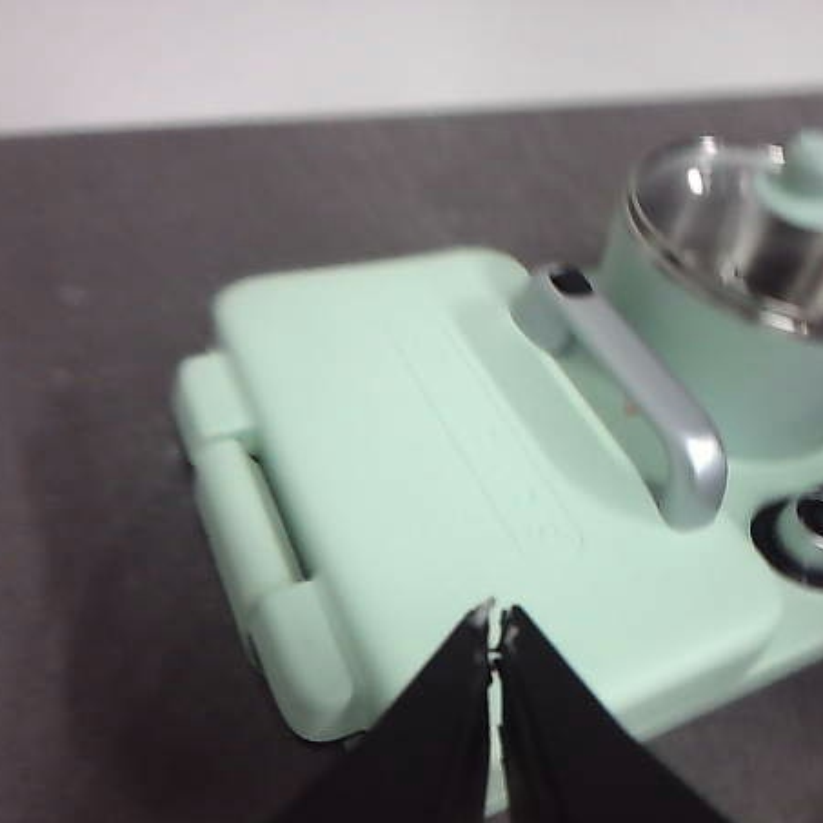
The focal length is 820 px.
The vertical component of the lid at pixel (765, 228)'s offset from the gripper axis, in the wrist image, is 26mm up.
The lateral shift required before the jaws line up with the lid at pixel (765, 228) is 129mm to the right.
The remaining forward travel before the fingers are even with the lid at pixel (765, 228) is 302mm.
